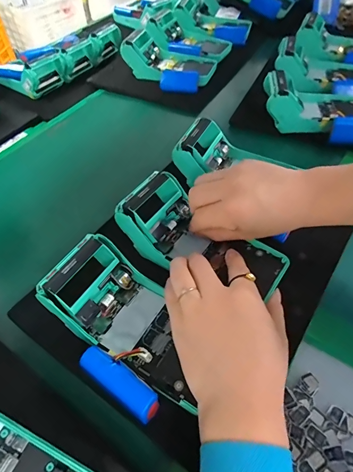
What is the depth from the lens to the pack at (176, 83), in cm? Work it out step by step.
Edges: (159, 80), (198, 82)
Real size across the view ≈ 6.9 cm
Apparent size = √((198 − 159)² + (82 − 80)²) = 39 px
Focal length ≈ 320 px
Distance from the camera = focal length × real size ÷ apparent size = 320 × 6.9 ÷ 39 = 56.6 cm
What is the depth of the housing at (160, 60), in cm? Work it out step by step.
Edges: (120, 45), (207, 83)
Real size across the view ≈ 17.7 cm
Apparent size = √((207 − 120)² + (83 − 45)²) = 95 px
Distance from the camera = focal length × real size ÷ apparent size = 320 × 17.7 ÷ 95 = 59.6 cm
